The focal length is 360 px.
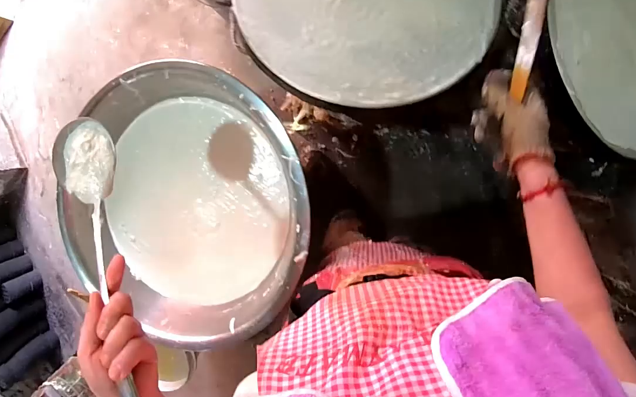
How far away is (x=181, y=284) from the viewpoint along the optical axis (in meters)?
0.758

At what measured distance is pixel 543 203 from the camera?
351 millimetres

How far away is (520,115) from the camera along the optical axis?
0.373 metres

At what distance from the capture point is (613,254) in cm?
63.3

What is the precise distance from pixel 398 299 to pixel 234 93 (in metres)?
0.454

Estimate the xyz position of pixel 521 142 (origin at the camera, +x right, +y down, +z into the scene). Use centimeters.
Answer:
(23.4, -6.5, 36.8)

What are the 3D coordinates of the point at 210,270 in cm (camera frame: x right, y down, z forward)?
(-23.4, 15.6, 75.0)

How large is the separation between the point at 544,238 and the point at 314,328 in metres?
0.270

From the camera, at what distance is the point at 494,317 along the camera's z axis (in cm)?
23.8

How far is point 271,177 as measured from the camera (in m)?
0.718

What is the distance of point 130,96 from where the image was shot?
671mm

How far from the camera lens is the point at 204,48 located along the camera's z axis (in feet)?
4.163

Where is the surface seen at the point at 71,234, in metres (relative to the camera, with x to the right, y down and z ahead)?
(-0.543, 0.080, 0.654)

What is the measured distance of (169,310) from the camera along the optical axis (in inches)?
30.07
